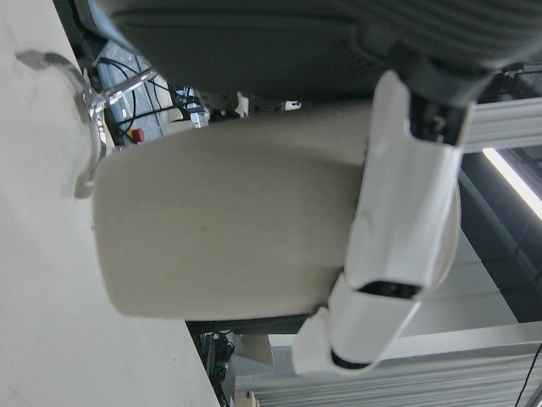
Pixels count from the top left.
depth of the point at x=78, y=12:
0.530 metres
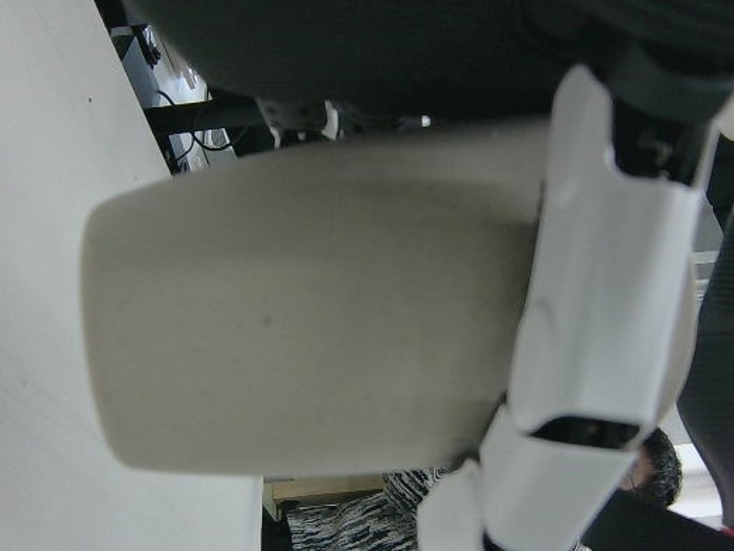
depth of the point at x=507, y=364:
0.131 metres
